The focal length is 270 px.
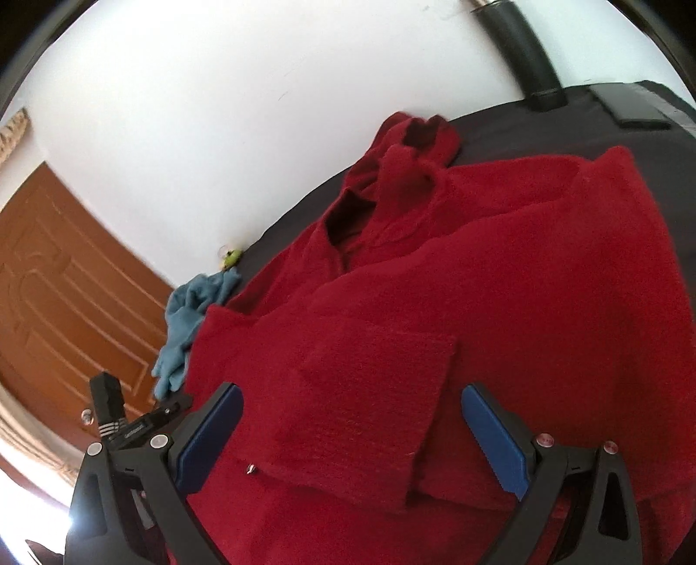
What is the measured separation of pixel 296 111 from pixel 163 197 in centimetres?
56.7

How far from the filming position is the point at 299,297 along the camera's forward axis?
0.270 metres

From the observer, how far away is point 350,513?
107mm

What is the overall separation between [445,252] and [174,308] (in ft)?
2.004

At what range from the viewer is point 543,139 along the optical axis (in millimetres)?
187

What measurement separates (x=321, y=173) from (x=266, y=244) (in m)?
0.208

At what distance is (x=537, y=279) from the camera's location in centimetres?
10.9

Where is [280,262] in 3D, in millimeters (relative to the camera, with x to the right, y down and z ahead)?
(-96, -55, 358)

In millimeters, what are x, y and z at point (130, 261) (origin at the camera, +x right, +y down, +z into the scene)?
(-1137, -209, 1025)

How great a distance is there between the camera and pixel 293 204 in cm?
57.9

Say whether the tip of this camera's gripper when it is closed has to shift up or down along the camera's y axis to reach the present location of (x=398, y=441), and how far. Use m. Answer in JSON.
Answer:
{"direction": "down", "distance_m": 0.030}

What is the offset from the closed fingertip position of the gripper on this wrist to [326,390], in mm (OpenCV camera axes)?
(-15, 16, 25)

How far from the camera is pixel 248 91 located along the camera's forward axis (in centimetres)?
35.7

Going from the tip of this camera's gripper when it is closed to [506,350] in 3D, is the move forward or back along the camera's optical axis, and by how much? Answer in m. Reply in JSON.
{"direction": "back", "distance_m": 0.022}

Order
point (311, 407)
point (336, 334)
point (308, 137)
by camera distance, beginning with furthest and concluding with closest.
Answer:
point (308, 137) → point (336, 334) → point (311, 407)

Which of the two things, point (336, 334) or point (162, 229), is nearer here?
point (336, 334)

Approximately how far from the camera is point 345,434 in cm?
12.9

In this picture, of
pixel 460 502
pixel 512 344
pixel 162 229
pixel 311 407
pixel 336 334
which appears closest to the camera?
pixel 460 502

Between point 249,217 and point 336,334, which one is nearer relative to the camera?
point 336,334

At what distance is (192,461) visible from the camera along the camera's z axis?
6.1cm

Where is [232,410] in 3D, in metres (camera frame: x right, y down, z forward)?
(-0.049, 0.044, 0.096)

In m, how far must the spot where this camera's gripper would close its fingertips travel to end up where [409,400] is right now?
0.031

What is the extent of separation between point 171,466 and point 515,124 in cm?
41.4

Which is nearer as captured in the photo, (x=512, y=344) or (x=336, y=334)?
(x=512, y=344)

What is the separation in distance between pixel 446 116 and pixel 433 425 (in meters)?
0.431

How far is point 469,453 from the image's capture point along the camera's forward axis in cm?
9.2

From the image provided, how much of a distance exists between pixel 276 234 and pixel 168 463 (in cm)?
56.2
